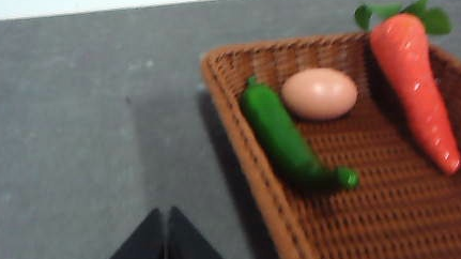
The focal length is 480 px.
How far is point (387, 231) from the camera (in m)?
0.30
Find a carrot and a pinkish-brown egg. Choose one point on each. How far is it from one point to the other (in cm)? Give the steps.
Carrot: at (399, 44), depth ≈ 38.1 cm
Pinkish-brown egg: at (316, 93), depth ≈ 38.5 cm
Offset across the image ≈ 7.4 cm
Depth offset = 38.5 - 38.1 = 0.4 cm
Distance = sqrt(offset across the image^2 + depth offset^2) = sqrt(7.4^2 + 0.4^2) = 7.4 cm
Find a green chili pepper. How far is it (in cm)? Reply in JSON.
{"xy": [294, 160], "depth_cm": 32.5}
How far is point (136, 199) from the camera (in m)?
0.35
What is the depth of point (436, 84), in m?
0.38
